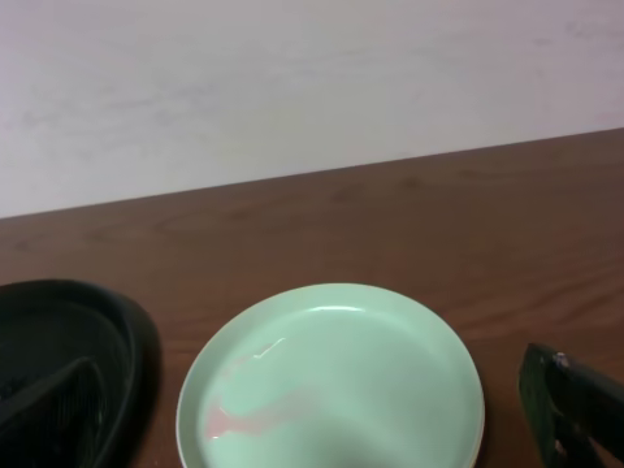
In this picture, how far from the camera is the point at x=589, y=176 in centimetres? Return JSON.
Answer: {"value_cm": 49.5}
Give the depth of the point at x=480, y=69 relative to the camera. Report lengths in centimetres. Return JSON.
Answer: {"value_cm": 55.0}
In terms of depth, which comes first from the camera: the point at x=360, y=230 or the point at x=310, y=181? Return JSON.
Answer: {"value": "point at x=360, y=230"}
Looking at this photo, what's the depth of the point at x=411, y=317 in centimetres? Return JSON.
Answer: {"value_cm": 31.0}
